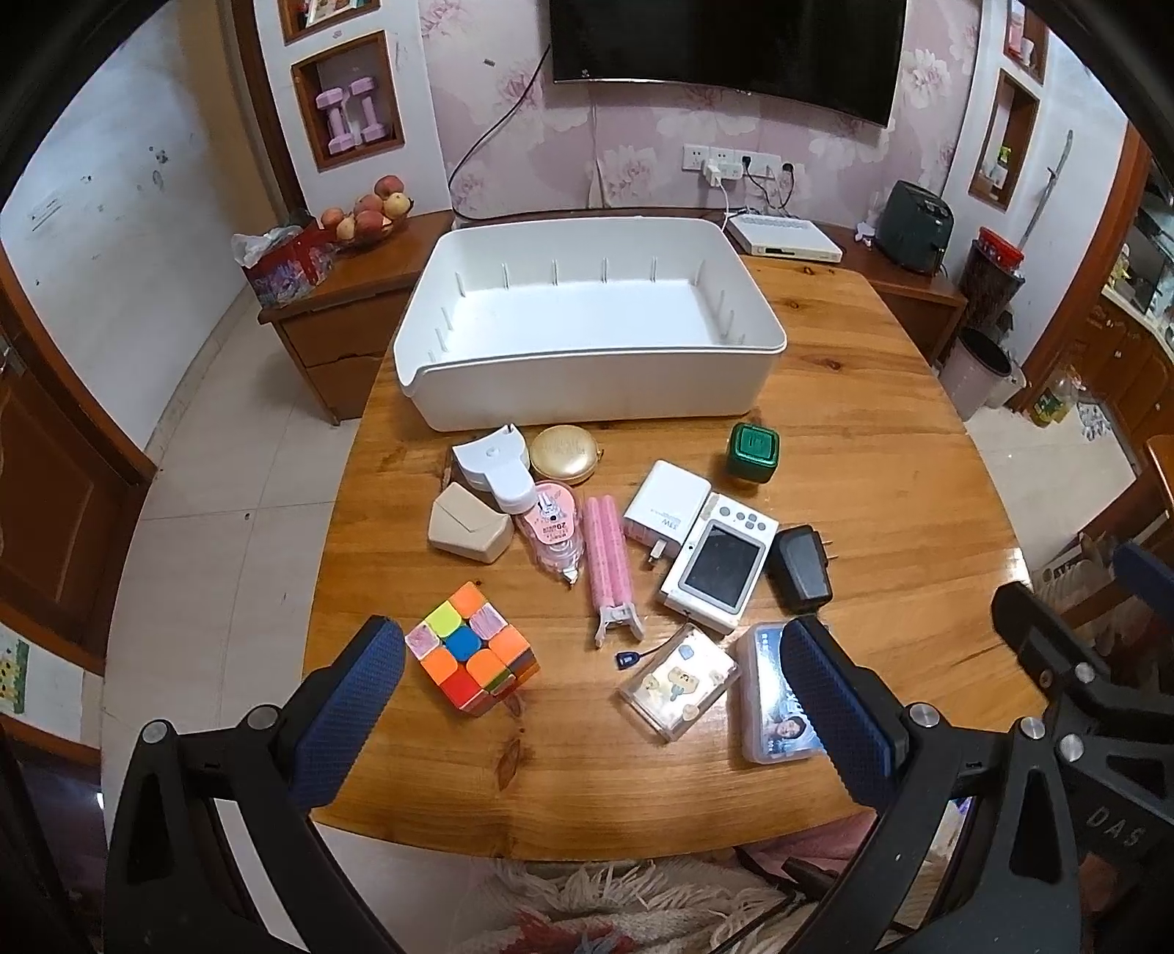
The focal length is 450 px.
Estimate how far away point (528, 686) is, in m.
0.264
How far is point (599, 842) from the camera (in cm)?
20.9
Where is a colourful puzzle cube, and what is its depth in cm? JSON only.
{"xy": [467, 647], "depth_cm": 22.9}
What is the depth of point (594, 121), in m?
0.975
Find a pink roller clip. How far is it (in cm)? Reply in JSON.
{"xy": [605, 538], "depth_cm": 29.9}
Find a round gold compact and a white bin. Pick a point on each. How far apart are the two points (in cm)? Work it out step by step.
Round gold compact: pixel (564, 452), depth ≈ 34.2 cm
White bin: pixel (564, 319), depth ≈ 45.4 cm
Gap in the image plane ≈ 15.3 cm
Depth gap = 45.4 - 34.2 = 11.2 cm
Straight-line distance = sqrt(gap in the image plane^2 + depth gap^2) = sqrt(15.3^2 + 11.2^2) = 19.0 cm
